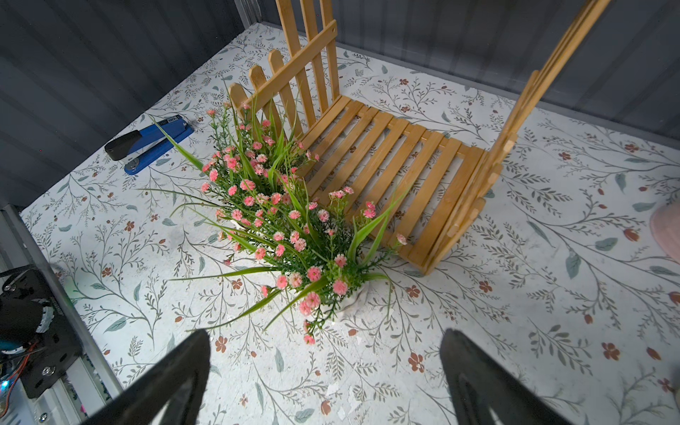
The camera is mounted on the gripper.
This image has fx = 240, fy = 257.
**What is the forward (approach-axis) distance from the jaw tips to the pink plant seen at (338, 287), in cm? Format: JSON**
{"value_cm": 6.0}

